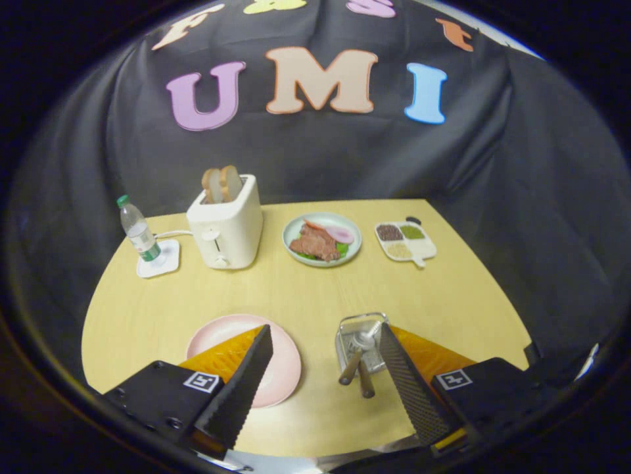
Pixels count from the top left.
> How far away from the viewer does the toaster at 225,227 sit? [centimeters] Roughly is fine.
39 centimeters.
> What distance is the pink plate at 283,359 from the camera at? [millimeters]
300 millimeters.
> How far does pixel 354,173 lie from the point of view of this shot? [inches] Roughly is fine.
30 inches.
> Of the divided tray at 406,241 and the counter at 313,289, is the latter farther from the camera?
No.
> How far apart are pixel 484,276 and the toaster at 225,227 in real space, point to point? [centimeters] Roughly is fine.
68 centimeters.
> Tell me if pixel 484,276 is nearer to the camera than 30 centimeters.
No.
